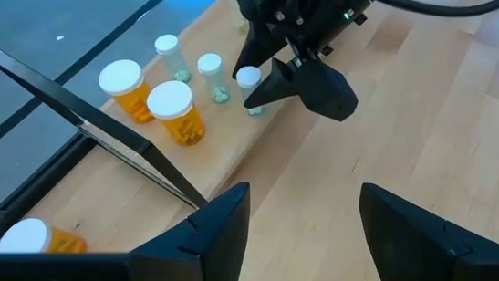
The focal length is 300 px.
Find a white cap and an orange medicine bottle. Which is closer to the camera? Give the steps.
White cap: pixel (122, 75), depth ≈ 31.6 cm
Orange medicine bottle: pixel (31, 237), depth ≈ 28.0 cm
Comparison: 28.0 < 31.6
Closer to the camera: orange medicine bottle
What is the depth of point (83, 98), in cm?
162.3
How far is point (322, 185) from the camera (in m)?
0.366
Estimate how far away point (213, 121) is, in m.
0.363
